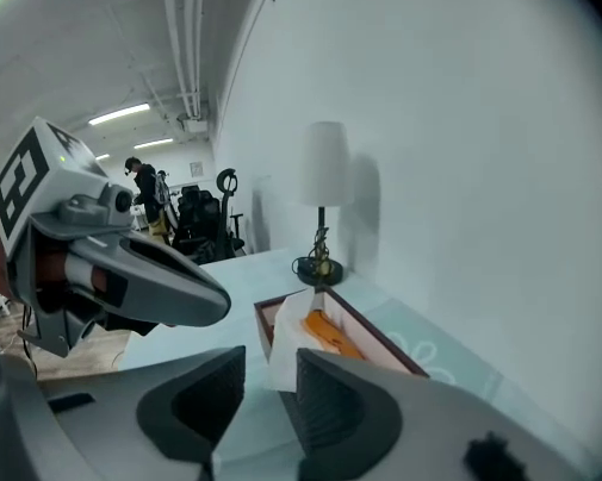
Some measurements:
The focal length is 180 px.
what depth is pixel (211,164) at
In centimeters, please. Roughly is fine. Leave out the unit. 416
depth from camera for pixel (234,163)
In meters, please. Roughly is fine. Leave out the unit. 1.98
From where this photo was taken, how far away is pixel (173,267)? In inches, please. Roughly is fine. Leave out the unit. 5
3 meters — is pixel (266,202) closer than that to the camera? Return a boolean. True
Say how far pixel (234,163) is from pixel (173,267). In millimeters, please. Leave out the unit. 2186
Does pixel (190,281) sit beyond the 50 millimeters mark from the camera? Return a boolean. True
